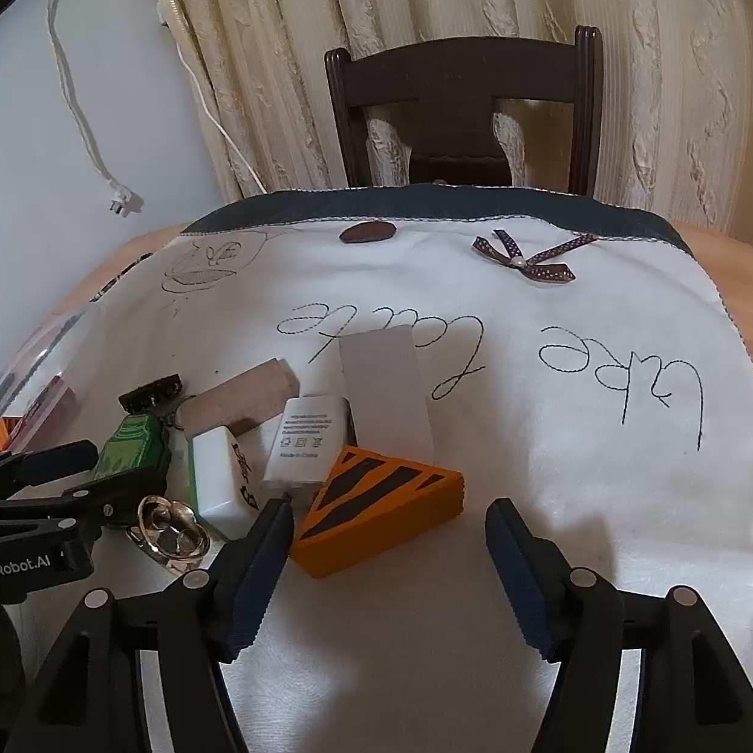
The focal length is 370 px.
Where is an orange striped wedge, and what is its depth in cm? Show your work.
Location: (381, 505)
Endpoints: (296, 530), (437, 466)
Apparent span = sqrt((437 - 296)^2 + (530 - 466)^2) = 155 px
Actual span ≈ 4.8 cm
Depth = focal length * actual span / apparent span = 370 * 4.8 / 155 = 11.5 cm
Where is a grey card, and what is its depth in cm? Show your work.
Location: (383, 387)
Endpoints: (350, 406), (424, 393)
Apparent span = sqrt((424 - 350)^2 + (406 - 393)^2) = 75 px
Actual span ≈ 2.9 cm
Depth = focal length * actual span / apparent span = 370 * 2.9 / 75 = 14.3 cm
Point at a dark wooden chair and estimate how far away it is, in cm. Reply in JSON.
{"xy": [459, 108], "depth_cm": 37.0}
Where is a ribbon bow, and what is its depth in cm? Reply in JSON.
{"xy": [522, 260], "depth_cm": 23.1}
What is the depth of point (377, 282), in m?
0.238
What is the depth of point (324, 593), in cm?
11.7
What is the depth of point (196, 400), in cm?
17.5
